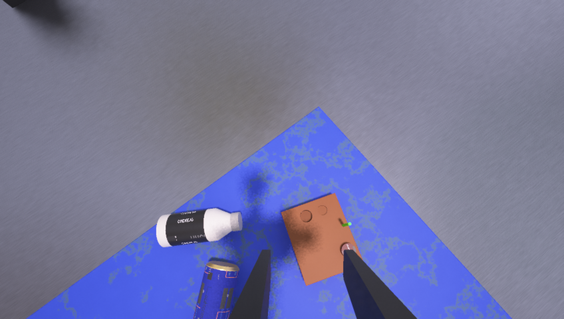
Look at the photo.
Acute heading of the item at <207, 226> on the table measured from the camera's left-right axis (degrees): 7 deg
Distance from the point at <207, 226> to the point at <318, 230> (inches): 6.8 in
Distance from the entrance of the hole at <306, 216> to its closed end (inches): 0.5 in
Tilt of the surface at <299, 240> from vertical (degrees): 90 deg
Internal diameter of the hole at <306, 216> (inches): 0.8 in
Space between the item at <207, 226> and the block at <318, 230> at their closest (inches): 2.7 in
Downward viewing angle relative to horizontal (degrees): 73 deg
